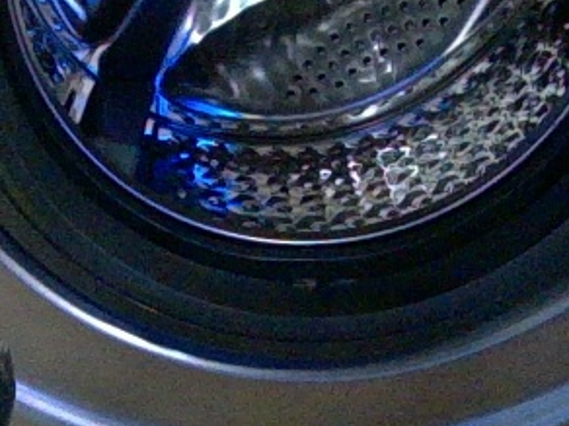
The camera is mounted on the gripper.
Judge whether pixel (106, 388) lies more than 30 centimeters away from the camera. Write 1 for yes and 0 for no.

1

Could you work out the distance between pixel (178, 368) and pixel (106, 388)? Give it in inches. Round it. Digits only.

2

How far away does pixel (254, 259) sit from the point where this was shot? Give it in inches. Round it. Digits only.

19

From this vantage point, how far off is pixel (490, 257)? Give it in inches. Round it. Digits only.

18

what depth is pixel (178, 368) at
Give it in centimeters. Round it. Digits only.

44

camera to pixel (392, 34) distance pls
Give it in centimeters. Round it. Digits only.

73

